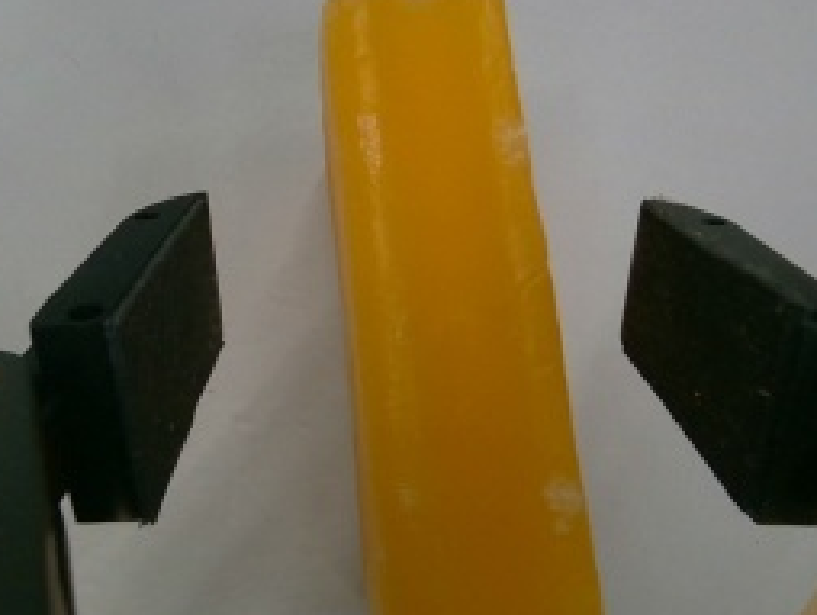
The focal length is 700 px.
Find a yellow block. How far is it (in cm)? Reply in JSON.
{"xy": [451, 297], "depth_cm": 10.1}
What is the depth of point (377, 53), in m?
0.11
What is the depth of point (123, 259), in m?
0.09
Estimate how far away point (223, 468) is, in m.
0.15
